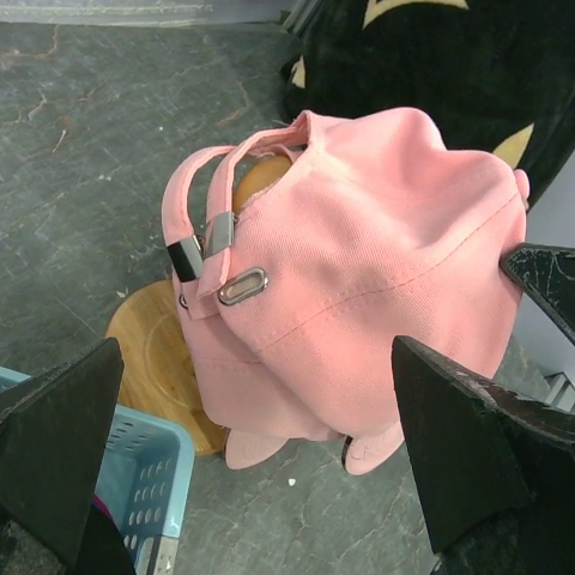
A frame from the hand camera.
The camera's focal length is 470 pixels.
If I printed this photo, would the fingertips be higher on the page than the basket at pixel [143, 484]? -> yes
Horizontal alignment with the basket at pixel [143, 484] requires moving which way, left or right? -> left
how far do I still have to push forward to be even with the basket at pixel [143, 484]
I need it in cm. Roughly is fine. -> 2
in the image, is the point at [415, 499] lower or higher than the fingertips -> lower
